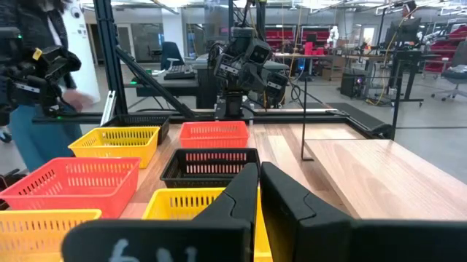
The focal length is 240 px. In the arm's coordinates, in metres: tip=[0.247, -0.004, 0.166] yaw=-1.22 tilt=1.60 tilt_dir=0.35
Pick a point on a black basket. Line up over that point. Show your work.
Black basket: at (205, 167)
Where the gripper would land: below the picture
Offset right in the picture ≈ -0.077 m
Offset up in the picture ≈ 0.339 m
Picture right, in the arm's axes = (cos(yaw), sin(yaw)) = (cos(-1.22), sin(-1.22)) = (0.344, -0.939)
Picture up, in the arm's axes = (-sin(yaw), cos(yaw)) = (0.939, 0.344)
Move = offset right * picture right + offset up * picture up = -0.077 * (0.344, -0.939) + 0.339 * (0.939, 0.344) = (0.292, 0.189) m
New position = tip + move = (0.247, -0.004) + (0.292, 0.189) = (0.539, 0.185) m
Length of the move = sqrt(0.292^2 + 0.189^2) = 0.348 m
Lined up to begin with (within 0.02 m)? 0.348 >= 0.02, so no
